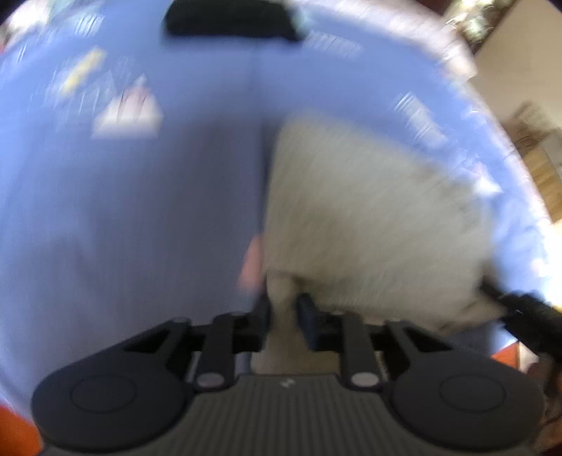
Relative to the camera, pixel column 208, row 199 sits at a depth of 18.3 cm.
Looking at pixel column 345, row 160 and pixel column 282, row 29, the one further back is pixel column 282, row 29.
Between pixel column 451, row 113 and pixel column 164, row 288, the nearer to the camera turns out to be pixel column 164, row 288.
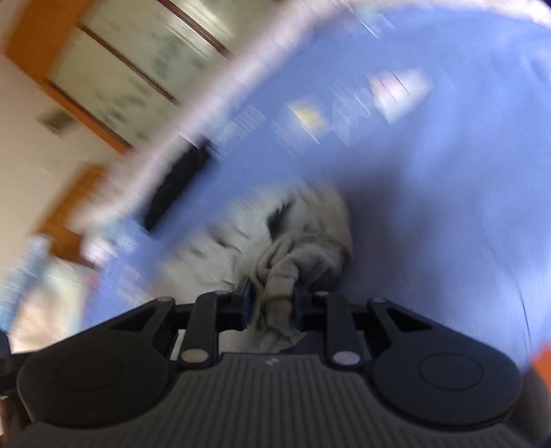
Relative to the camera, pixel column 227, row 309 sits at a depth of 9.5 cm.
Looking at pixel column 117, row 120 and pixel column 281, row 141, the one further back is pixel column 117, row 120.
Between pixel column 298, row 197 and pixel column 101, row 327, the nearer to the camera turns out to be pixel column 101, row 327.
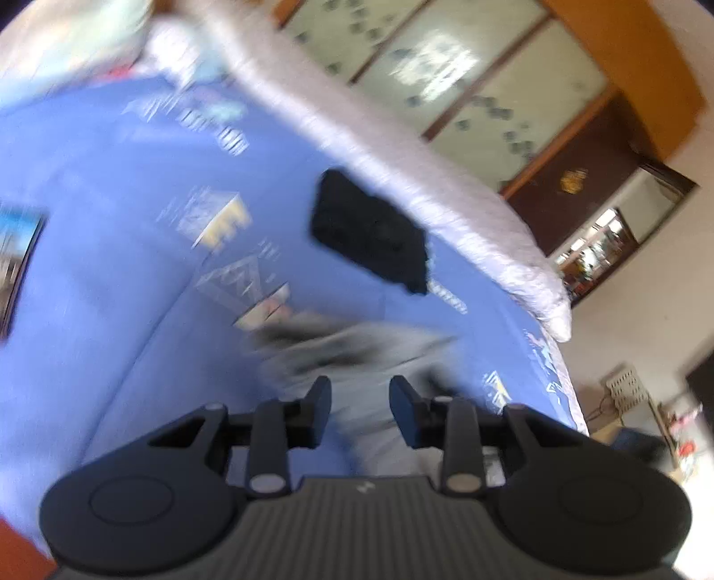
Relative to the camera, pixel column 235, row 358 sits at a depth of 28.9 cm.
Looking at pixel column 164, row 342 and pixel column 334, row 109, the one further back is pixel column 334, row 109.
Between pixel column 316, row 160 and pixel column 348, row 454, the nearer to the camera turns out to be pixel column 348, row 454.
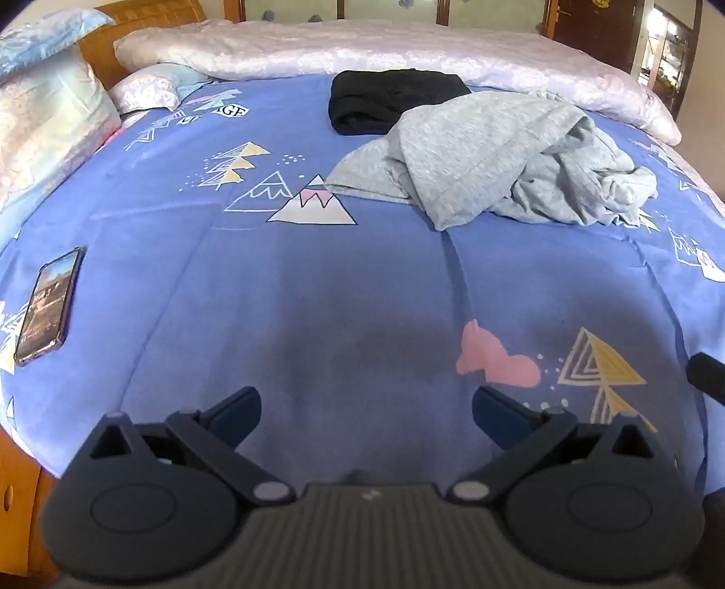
Relative to the camera, pixel column 344, row 89 sits at a depth of 42.5 cm.
Looking at pixel column 171, row 318 and pixel column 428, row 50, the one further back is pixel column 428, row 50.
Between pixel column 577, row 287 and pixel column 384, row 436, the nearer to the camera turns out to be pixel column 384, row 436.
